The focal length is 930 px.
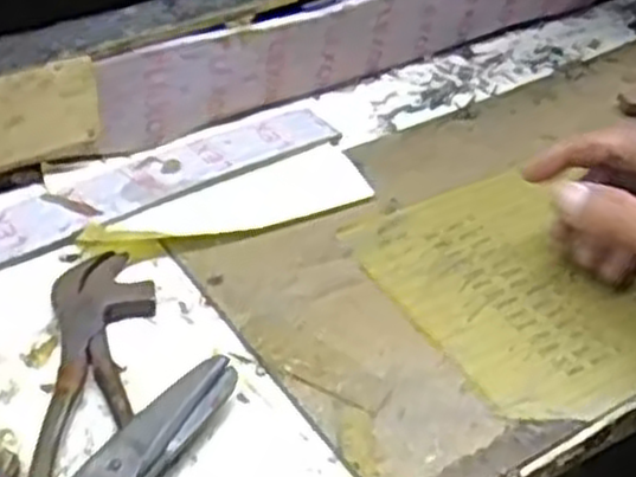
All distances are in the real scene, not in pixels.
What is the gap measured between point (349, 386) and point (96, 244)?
0.162 m

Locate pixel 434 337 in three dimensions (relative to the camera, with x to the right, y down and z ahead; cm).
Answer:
(5.8, 5.0, 46.4)

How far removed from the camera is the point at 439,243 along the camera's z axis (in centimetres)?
51.8

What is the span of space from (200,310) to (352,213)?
0.371 ft

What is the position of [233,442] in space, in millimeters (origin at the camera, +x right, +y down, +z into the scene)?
(-38, 92, 416)

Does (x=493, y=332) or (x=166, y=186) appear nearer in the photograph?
(x=493, y=332)

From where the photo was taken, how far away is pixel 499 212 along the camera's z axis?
1.760 ft

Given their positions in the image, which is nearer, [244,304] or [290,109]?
[244,304]

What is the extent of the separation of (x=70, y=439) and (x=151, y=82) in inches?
8.92

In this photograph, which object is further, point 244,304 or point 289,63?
point 289,63

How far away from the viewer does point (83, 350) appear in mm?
444

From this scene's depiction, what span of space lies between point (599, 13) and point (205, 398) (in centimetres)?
51.5

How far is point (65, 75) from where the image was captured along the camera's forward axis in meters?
0.511

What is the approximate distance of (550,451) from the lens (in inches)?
16.17

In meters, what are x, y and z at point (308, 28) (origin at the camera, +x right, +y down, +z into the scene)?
(-0.005, -0.130, 0.592)

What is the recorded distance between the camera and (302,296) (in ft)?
1.572

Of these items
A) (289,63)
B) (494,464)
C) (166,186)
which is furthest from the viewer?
(289,63)

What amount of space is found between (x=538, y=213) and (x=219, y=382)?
0.221 meters

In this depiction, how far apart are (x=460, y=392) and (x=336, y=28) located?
27.6 cm

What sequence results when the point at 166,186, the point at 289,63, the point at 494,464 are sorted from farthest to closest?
the point at 289,63 → the point at 166,186 → the point at 494,464

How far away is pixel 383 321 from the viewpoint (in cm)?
47.1

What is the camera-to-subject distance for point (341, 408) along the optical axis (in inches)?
16.78

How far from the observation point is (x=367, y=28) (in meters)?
0.629
